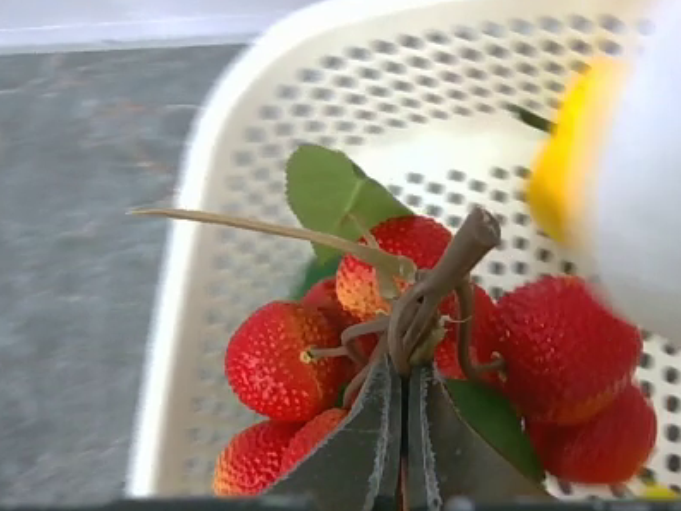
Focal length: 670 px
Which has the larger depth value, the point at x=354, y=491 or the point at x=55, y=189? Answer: My answer is the point at x=55, y=189.
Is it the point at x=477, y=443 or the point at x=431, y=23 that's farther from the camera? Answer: That's the point at x=431, y=23.
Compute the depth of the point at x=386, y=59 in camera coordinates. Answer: The camera is 29.6cm from the point at x=386, y=59.
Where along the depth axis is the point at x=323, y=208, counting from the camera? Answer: 18.9cm from the camera.
